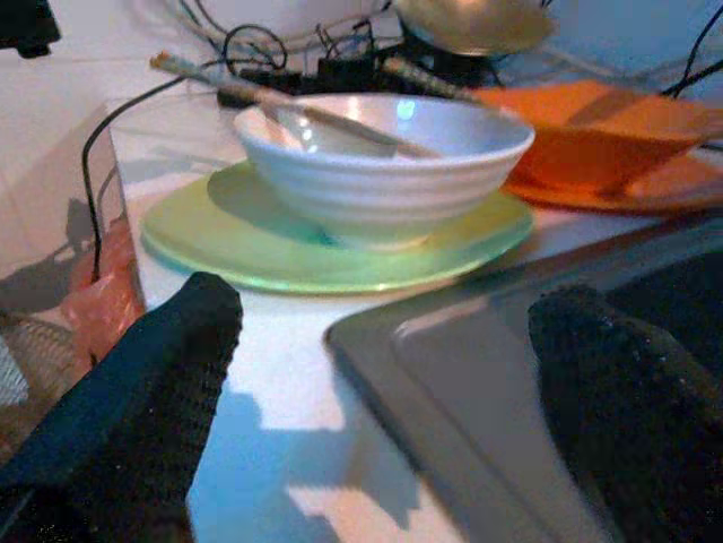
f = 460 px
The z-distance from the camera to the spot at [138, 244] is 0.263 metres.
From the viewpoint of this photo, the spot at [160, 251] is 0.254 metres away.
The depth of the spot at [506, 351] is 0.189 metres.
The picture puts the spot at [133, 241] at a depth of 0.268 metres.
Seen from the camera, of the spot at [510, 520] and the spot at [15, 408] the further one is the spot at [15, 408].
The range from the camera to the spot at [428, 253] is 0.237 metres.
